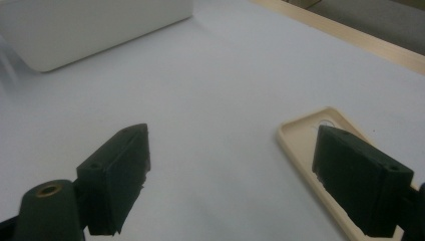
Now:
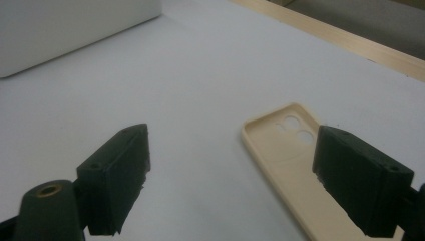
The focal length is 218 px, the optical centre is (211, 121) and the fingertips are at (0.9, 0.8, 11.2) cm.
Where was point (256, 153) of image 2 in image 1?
[294, 154]
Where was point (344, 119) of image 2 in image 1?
[379, 125]
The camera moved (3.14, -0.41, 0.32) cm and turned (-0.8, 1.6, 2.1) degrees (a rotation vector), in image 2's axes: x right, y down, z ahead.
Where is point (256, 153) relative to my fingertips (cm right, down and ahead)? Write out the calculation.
Same point in image 1: (294, 154)
Lens distortion: small
With the camera's turn undone = (294, 154) rotated by (0.8, -1.6, -2.1) degrees = (288, 148)
Parallax in x = 288 - 256 = 32 px
Pixels from centre = 288 - 211 = 77 px
Depth = (focal length * move right - pixels from centre * move ahead) / parallax = (218 * 3.14 - 77 * 0.32) / 32 = (684.52 - 24.64) / 32 = 659.88 / 32 = 20.6 cm
Right of the camera = (x - centre x) * depth / focal length = (256 - 211) * 20.6 / 218 = 4.3 cm
Down from the camera = (y - centre y) * depth / focal length = (153 - 121) * 20.6 / 218 = 3.0 cm
From the fingertips = (right, down, depth) - fingertips = (4.3, 3.0, 20.6) - (0.9, 0.8, 11.2) = (3.4, 2.2, 9.4) cm
Would closing now pinch that exact spot? no
